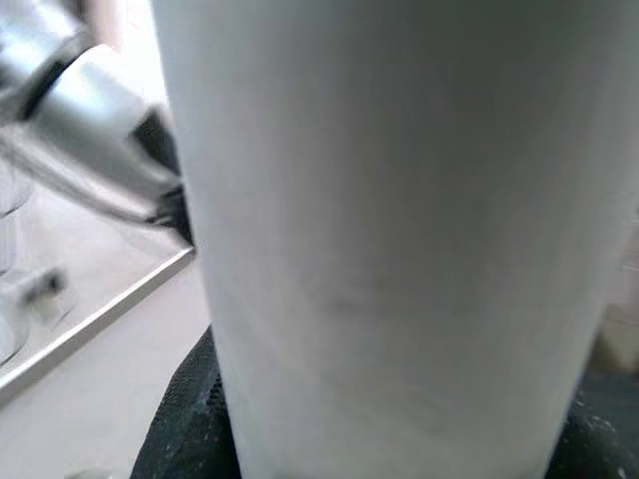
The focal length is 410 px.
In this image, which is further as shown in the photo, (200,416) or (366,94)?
(200,416)

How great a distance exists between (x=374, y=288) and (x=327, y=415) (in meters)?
0.022

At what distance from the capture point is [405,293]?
48mm

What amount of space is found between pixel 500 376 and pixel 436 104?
3.6cm

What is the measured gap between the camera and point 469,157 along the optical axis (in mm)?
42

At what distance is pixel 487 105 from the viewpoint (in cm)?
4.1

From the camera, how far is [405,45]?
0.127 feet

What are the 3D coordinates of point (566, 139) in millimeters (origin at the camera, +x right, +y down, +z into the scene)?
(26, -10, 43)

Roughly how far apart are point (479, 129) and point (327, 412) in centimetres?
4.2

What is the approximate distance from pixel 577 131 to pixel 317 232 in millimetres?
30

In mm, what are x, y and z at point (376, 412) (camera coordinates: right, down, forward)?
(8, 24, 55)

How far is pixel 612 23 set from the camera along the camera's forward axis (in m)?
0.039

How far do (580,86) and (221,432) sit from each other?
2.59 inches

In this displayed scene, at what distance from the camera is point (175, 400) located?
0.213ft

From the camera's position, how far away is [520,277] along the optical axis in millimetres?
48

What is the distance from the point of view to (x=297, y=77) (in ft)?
0.138

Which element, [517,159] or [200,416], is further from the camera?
[200,416]

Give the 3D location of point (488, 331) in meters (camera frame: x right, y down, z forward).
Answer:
(0.021, 0.012, 0.050)

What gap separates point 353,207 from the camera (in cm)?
4.5
